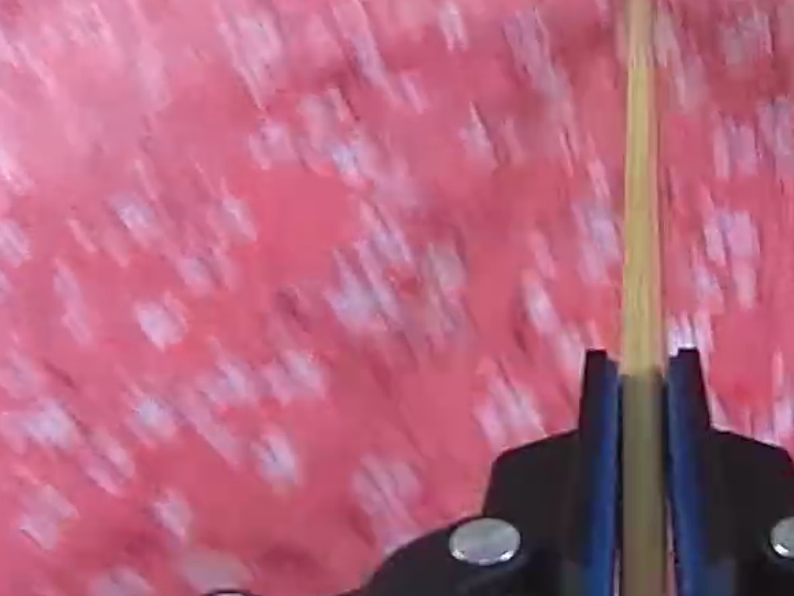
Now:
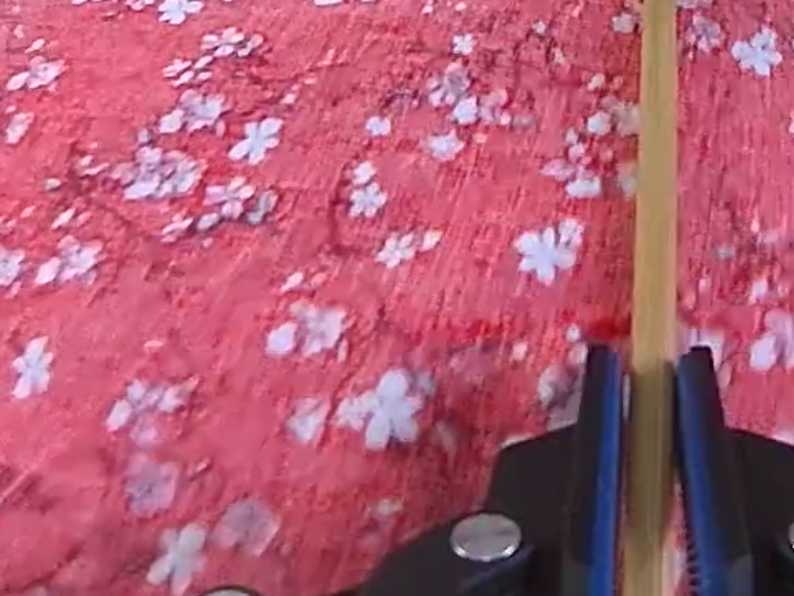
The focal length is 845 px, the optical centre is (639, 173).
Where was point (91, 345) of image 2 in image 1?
[322, 438]
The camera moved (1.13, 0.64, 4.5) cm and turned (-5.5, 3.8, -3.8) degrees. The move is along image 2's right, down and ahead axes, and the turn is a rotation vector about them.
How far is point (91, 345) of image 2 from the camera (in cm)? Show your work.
Match in image 1: (322, 438)
Lens distortion: too large to triangulate
Estimated depth ≈ 11.8 cm
